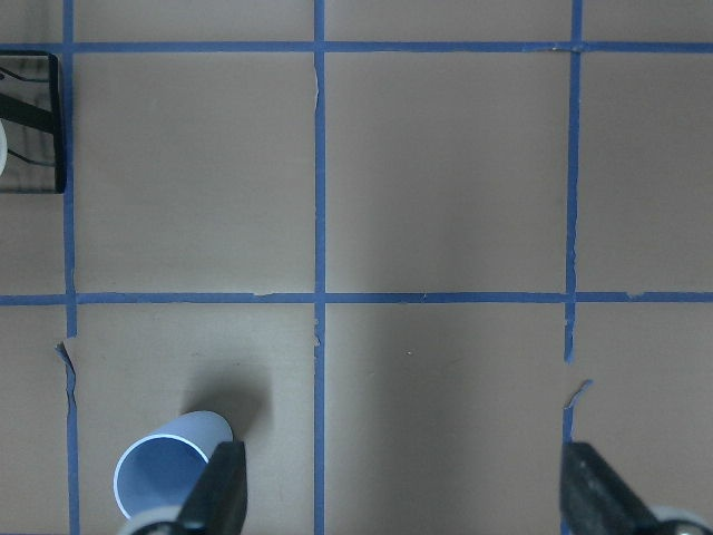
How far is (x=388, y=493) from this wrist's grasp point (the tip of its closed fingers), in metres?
0.38

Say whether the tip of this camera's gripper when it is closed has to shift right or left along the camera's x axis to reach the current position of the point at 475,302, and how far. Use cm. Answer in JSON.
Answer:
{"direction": "right", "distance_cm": 9.8}

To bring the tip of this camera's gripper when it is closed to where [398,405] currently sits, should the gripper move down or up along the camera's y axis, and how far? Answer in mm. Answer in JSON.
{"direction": "down", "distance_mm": 77}

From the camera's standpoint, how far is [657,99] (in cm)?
49.0

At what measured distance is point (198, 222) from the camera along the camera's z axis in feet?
1.63

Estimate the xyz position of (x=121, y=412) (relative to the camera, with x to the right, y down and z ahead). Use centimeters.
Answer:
(-23.5, 14.3, 50.4)

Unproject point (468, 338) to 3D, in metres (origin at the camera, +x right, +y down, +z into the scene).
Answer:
(0.104, 0.069, 0.499)

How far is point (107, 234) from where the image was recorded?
497 millimetres

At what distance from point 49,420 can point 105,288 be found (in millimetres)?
143

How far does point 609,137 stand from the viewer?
1.614 ft

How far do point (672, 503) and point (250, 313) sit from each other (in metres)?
0.45

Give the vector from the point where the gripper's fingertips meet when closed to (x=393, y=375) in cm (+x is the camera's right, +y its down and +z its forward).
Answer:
(2.0, 4.7, 34.1)

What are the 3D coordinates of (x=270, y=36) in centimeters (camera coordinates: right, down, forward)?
(-8.7, -21.9, 49.0)

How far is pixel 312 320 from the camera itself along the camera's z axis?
50.0 cm

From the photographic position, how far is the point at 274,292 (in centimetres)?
49.9

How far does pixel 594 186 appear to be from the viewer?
0.49 metres

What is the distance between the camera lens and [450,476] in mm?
504

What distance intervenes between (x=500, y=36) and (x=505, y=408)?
14.07 inches

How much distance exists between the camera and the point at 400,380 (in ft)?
1.64

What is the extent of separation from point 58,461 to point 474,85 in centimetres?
54.7

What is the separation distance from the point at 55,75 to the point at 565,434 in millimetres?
599

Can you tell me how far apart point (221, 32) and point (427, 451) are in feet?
1.48
